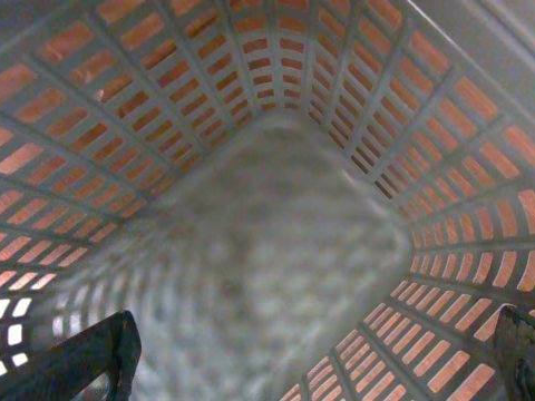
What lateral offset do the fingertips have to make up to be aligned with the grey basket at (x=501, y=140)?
9.7 cm right
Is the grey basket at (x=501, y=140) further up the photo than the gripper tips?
yes
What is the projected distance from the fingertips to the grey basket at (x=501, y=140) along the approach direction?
roughly 11.6 cm
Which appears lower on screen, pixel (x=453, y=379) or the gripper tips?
pixel (x=453, y=379)
